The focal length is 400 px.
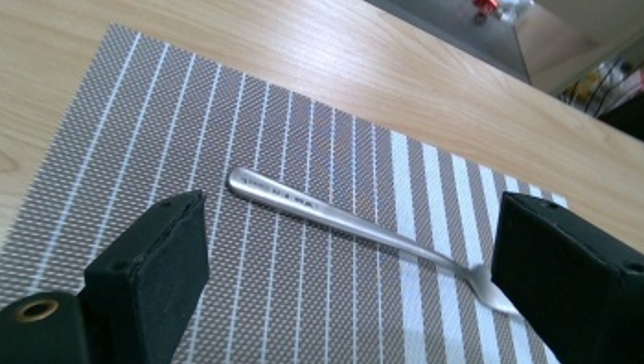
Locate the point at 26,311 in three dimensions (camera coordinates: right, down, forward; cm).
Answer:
(-4.5, 2.0, 5.9)

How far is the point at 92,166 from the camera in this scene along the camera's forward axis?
0.486 ft

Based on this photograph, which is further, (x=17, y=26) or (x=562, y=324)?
(x=17, y=26)

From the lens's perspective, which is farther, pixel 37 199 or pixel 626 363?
pixel 37 199

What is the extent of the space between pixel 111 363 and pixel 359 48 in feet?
0.776

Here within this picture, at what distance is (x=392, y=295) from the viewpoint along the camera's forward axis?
0.592ft

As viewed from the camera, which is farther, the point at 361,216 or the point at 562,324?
the point at 361,216

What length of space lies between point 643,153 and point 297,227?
396 mm

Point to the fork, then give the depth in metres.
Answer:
(341,221), 0.183 metres

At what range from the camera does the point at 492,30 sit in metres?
2.040

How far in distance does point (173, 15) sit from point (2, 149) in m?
0.105

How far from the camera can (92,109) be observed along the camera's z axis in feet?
0.522

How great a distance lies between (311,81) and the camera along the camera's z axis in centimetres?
22.6

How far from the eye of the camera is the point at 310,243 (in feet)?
0.572

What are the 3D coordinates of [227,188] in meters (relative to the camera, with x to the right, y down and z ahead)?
(-0.040, 0.003, 0.169)

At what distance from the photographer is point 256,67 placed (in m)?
0.212

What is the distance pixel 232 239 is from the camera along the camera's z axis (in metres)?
0.159

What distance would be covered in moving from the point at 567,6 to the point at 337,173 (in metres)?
1.723
